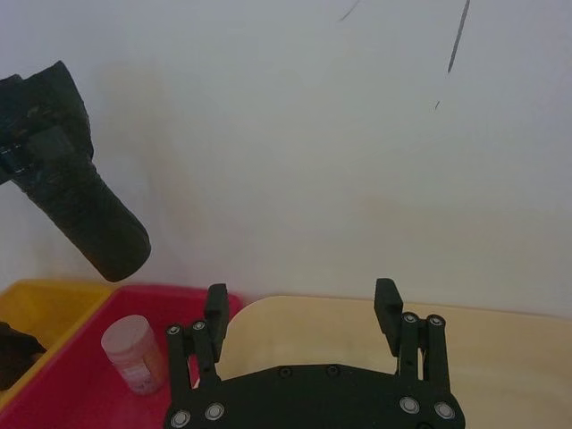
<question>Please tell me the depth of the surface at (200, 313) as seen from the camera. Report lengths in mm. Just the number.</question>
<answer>444</answer>
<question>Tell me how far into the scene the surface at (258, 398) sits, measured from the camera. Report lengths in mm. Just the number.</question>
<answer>100</answer>
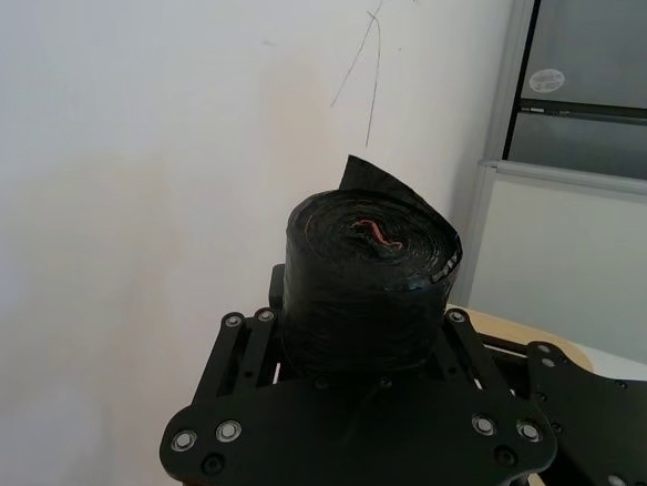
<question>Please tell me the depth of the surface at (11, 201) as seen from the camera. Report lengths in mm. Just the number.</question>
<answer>162</answer>
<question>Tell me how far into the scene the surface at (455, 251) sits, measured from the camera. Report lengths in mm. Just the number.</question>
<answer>136</answer>
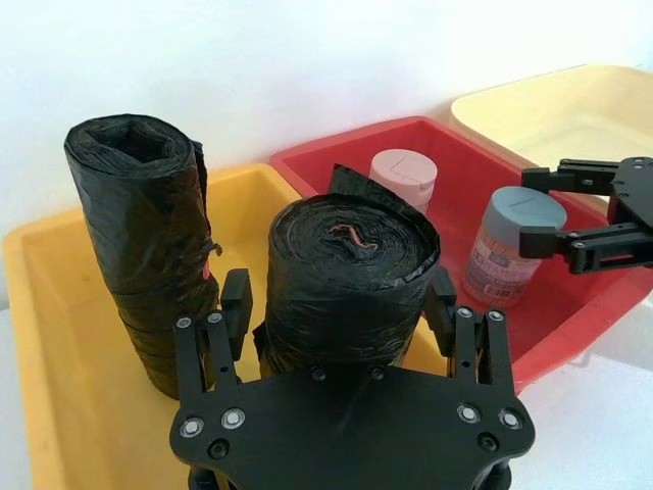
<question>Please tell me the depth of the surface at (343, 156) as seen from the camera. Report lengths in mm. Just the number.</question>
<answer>373</answer>
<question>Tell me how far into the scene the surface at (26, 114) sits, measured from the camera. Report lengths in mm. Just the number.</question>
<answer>222</answer>
